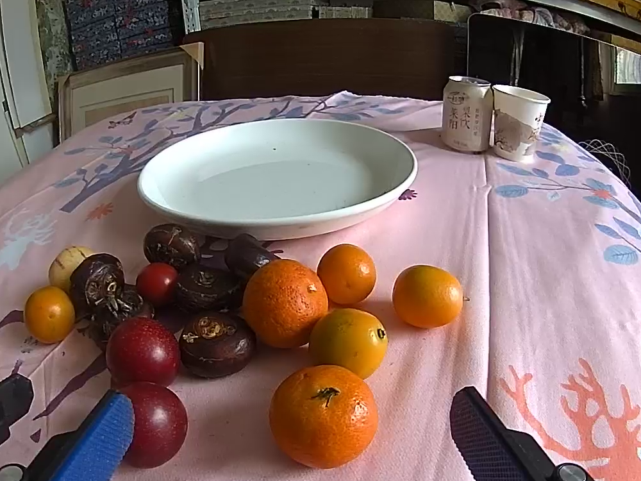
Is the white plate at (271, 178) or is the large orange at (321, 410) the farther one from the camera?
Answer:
I'd go with the white plate.
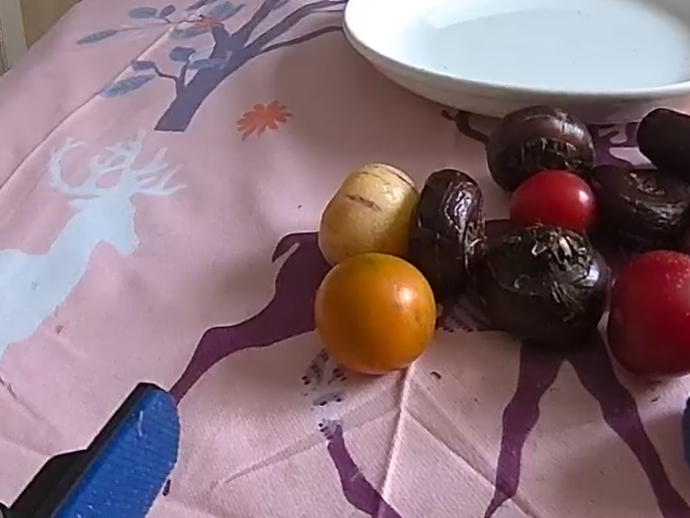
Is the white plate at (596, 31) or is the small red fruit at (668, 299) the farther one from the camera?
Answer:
I'd go with the white plate.
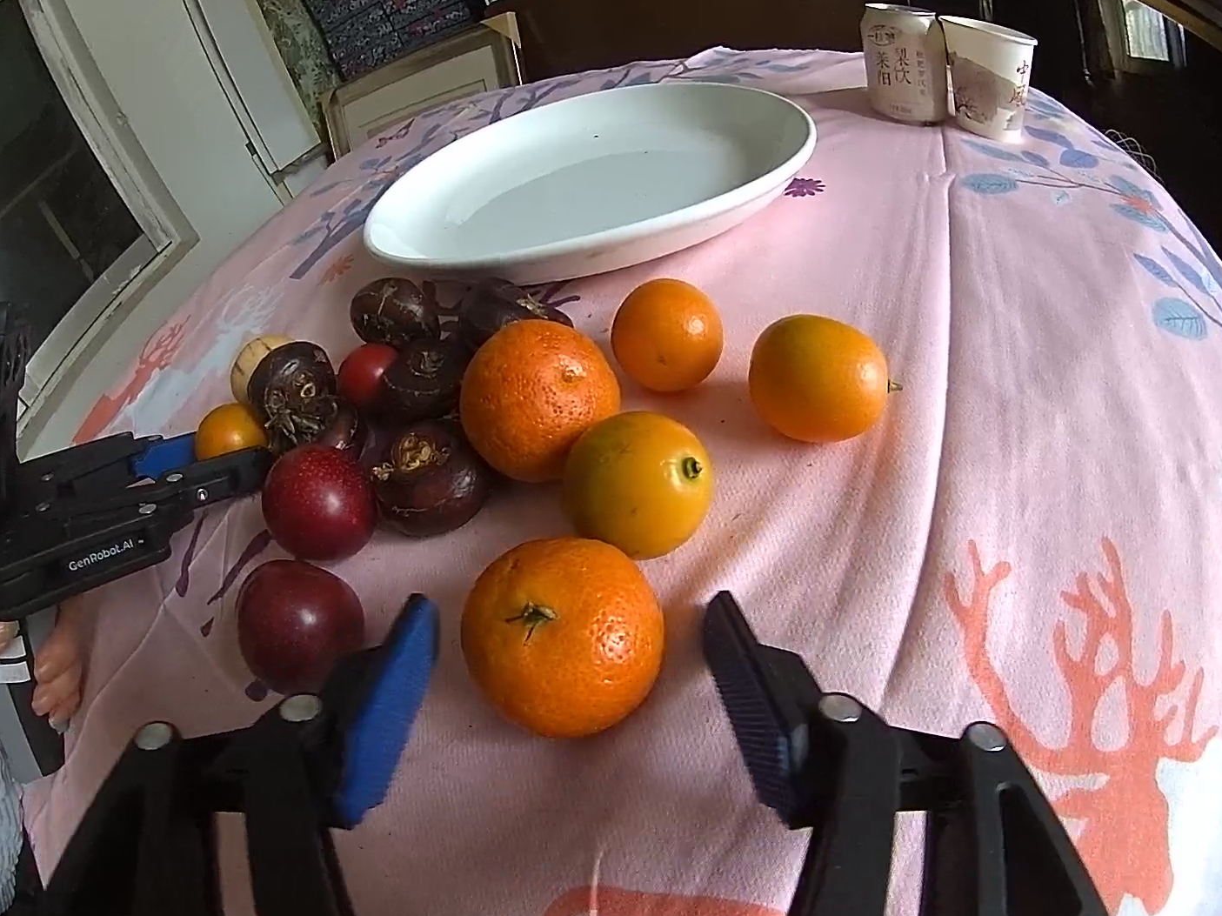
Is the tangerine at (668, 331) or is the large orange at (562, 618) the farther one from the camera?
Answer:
I'd go with the tangerine.
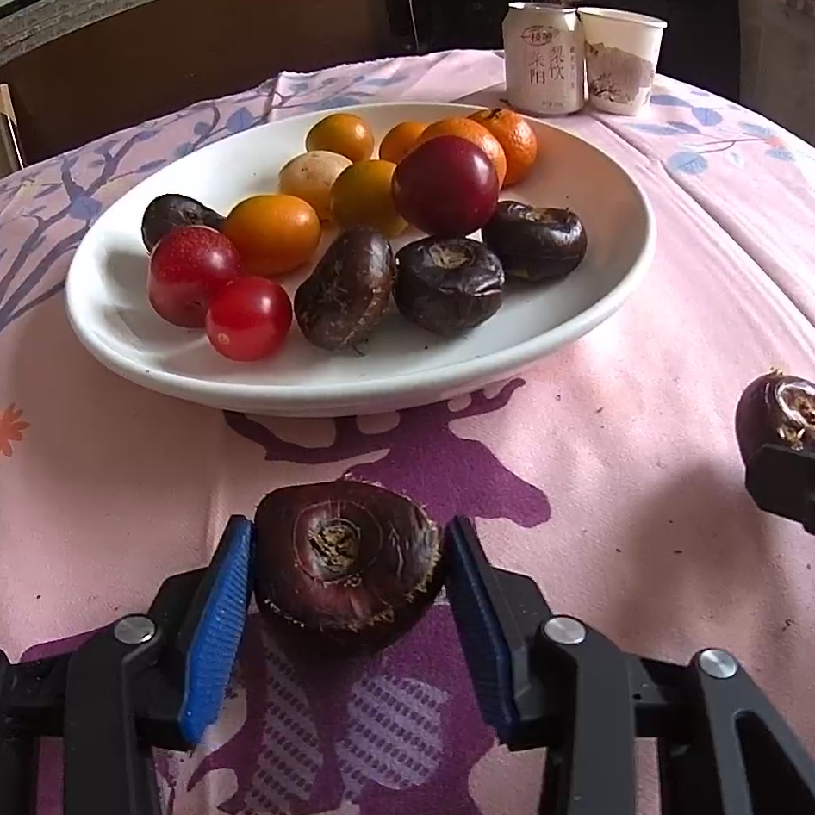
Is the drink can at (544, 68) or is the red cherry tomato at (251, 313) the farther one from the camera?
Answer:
I'd go with the drink can.
